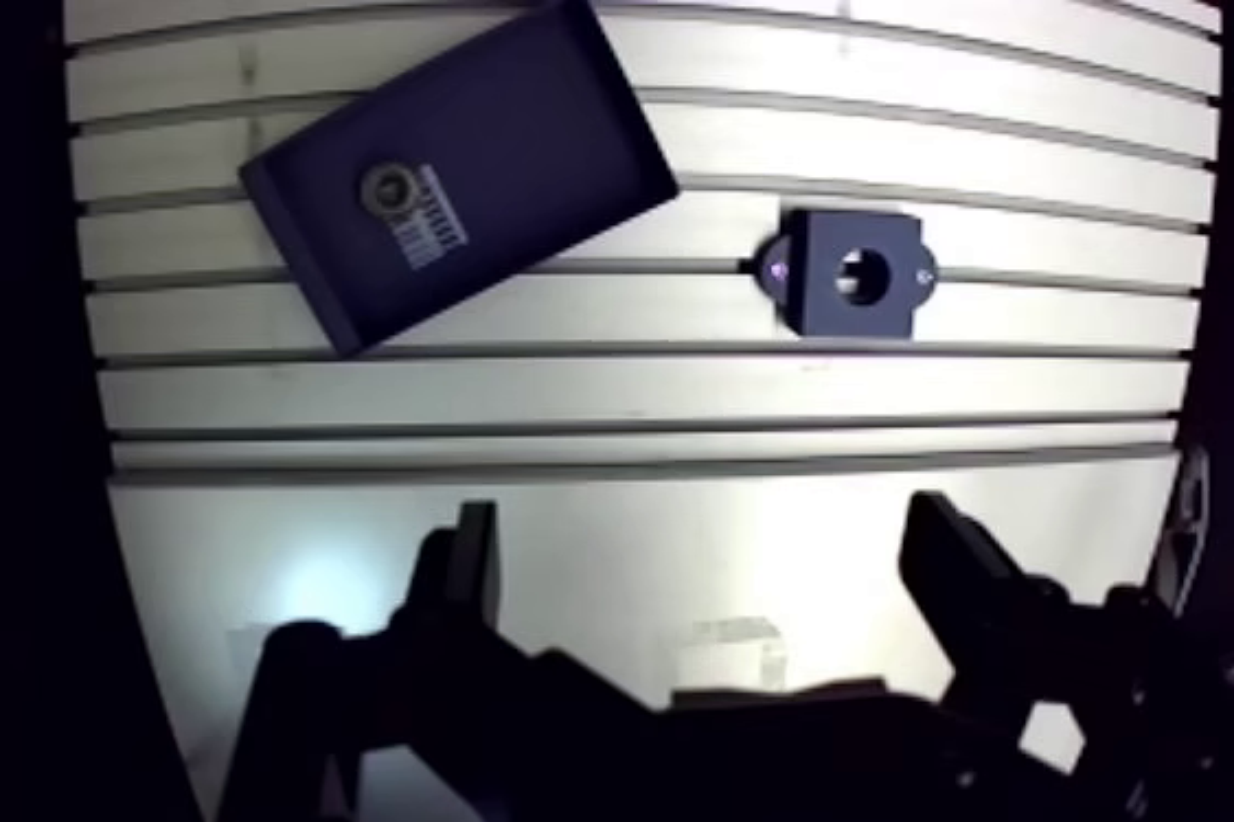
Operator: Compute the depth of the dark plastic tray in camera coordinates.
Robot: 446 mm.
